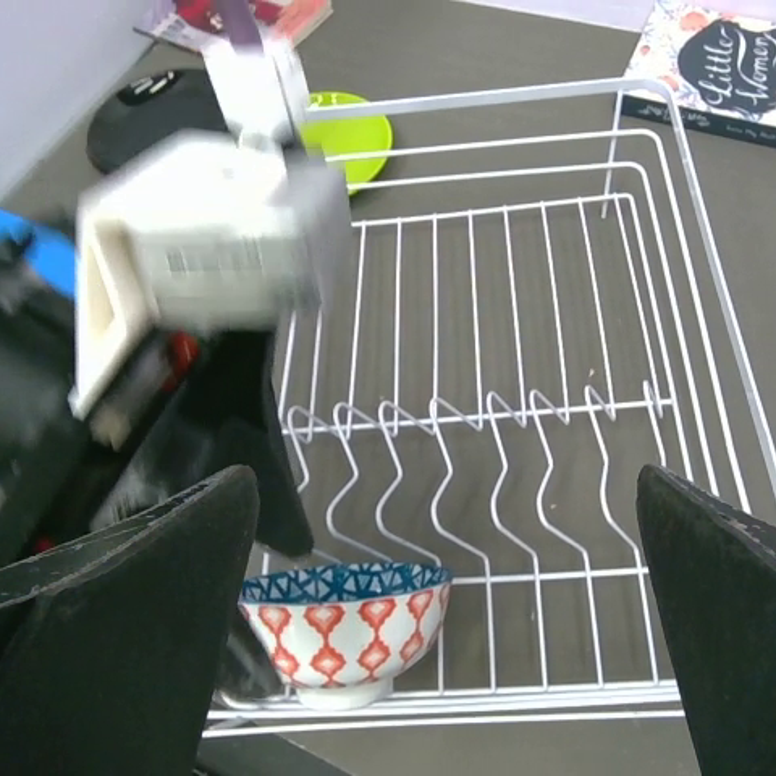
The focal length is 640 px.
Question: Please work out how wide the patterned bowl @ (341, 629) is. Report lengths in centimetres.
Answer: 8 centimetres.

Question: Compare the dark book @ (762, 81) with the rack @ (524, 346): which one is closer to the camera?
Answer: The rack.

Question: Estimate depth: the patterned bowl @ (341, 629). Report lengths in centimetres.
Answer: 28 centimetres.

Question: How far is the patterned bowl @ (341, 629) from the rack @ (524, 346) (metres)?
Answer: 0.26 metres.

